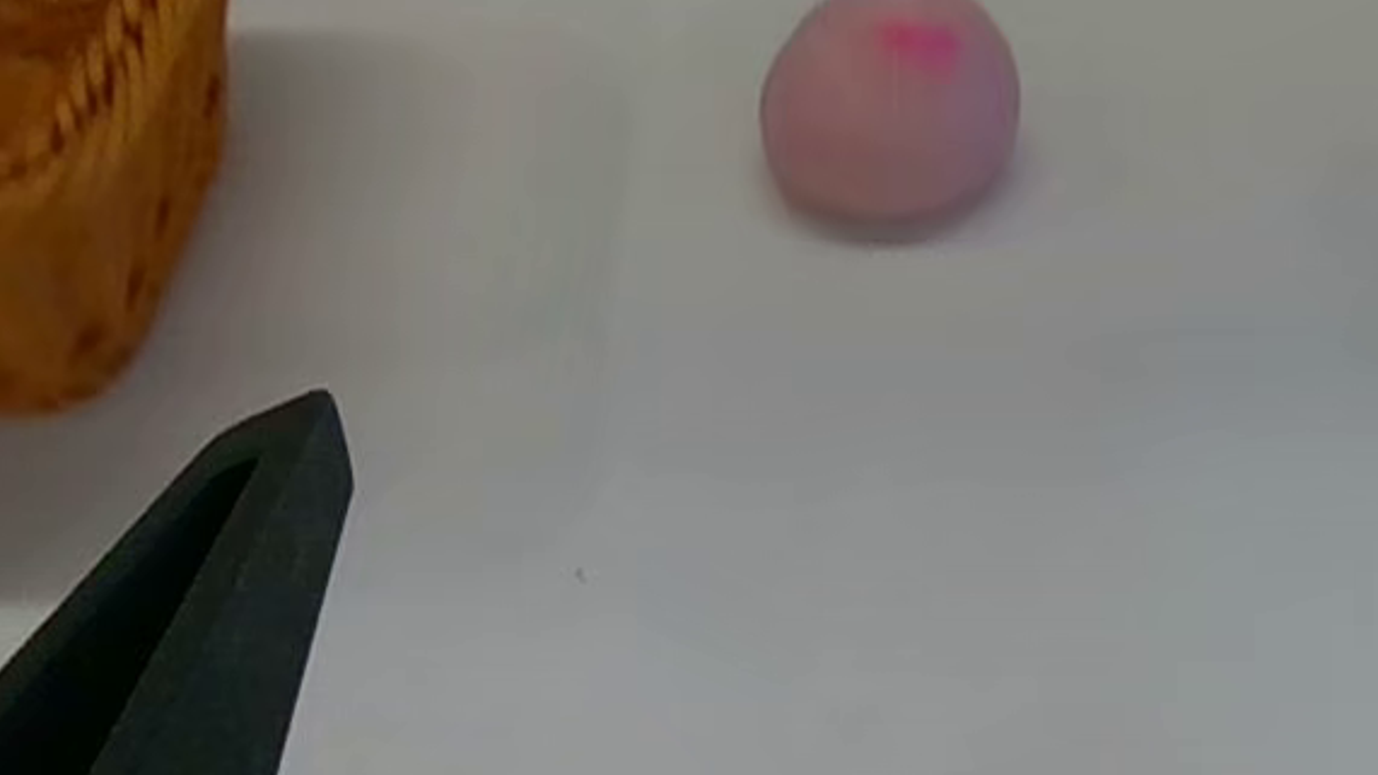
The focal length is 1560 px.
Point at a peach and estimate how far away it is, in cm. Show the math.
Position in the image: (894, 129)
Edge pixels: (761, 106), (1019, 106)
Size in pixels = 1019 - 761 = 258 px
Real size ≈ 6.2 cm
Depth = focal length * real size / size in pixels = 1560 * 6.2 / 258 = 37.5 cm
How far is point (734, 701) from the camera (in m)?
0.297
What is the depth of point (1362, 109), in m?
0.411
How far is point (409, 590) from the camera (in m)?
0.314
